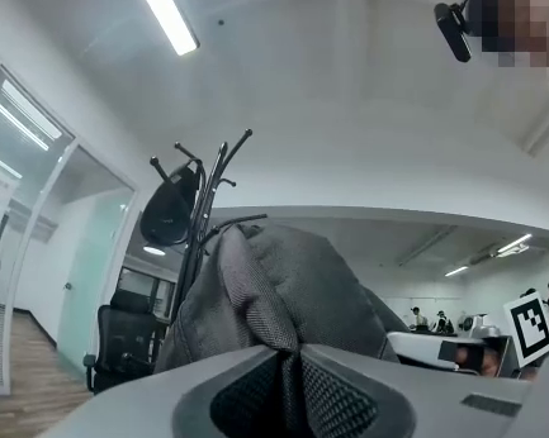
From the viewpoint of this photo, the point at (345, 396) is 2 inches away.
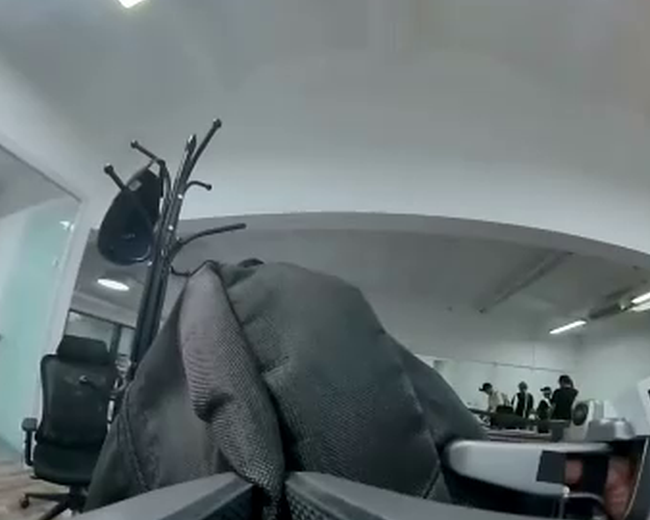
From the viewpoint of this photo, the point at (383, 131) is 82 inches away.
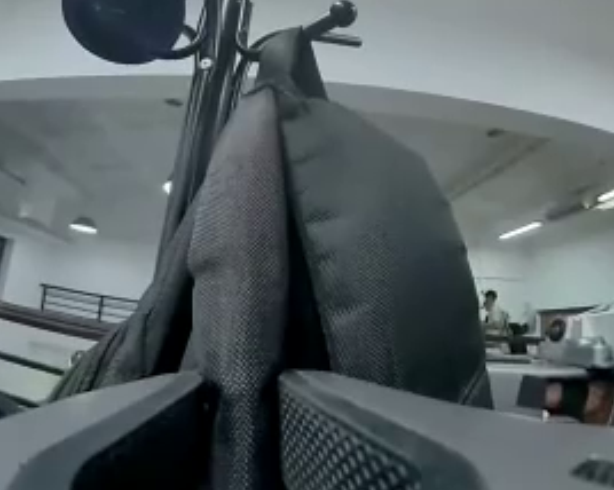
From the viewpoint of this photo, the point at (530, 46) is 68 inches away.
